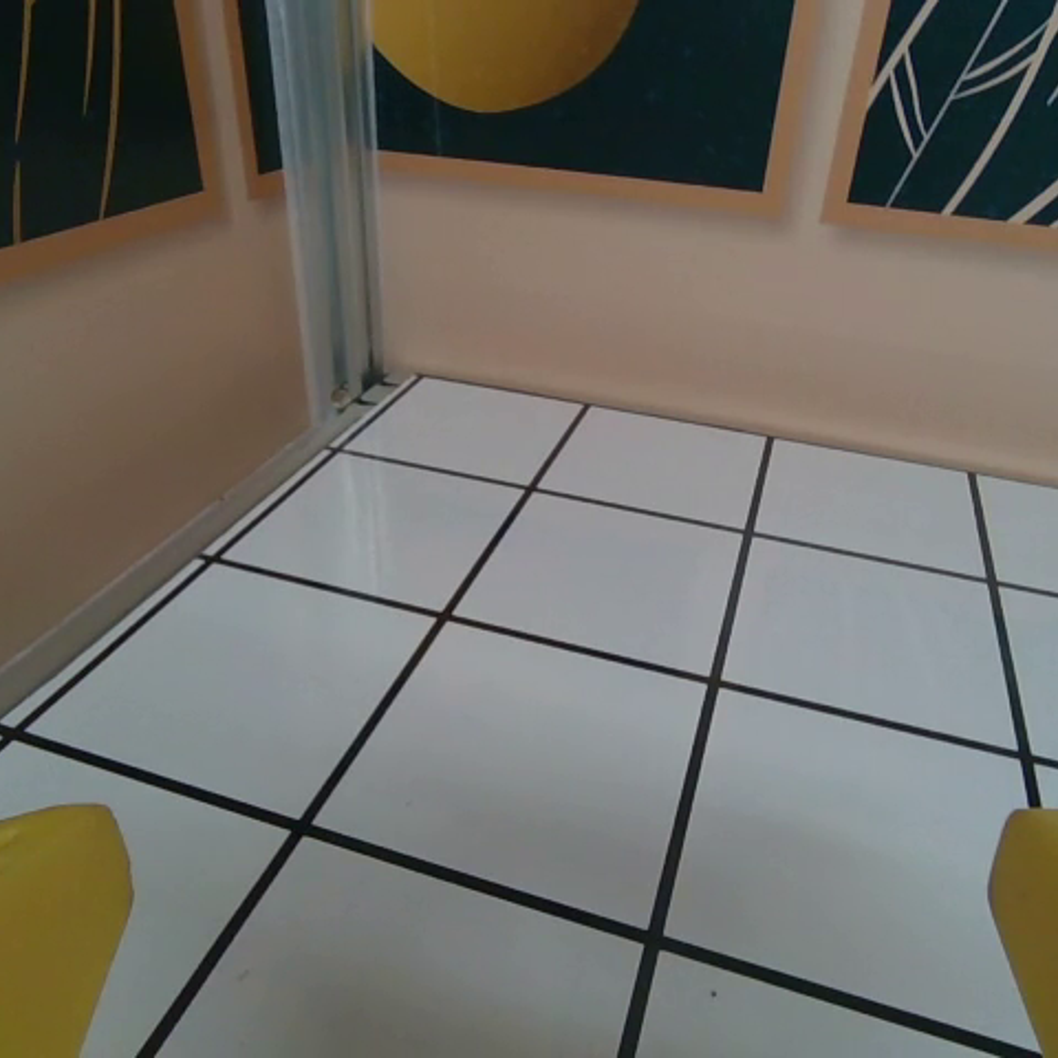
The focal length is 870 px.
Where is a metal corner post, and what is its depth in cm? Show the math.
Location: (336, 199)
Edge pixels: (288, 214), (375, 205)
Size in the image = √((375 - 288)² + (214 - 205)²) = 87 px
Physical size ≈ 5.2 cm
Depth = focal length · physical size / size in the image = 870 · 5.2 / 87 = 52.0 cm
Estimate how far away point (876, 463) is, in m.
0.44
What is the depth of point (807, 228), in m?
0.45
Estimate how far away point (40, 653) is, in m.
0.30
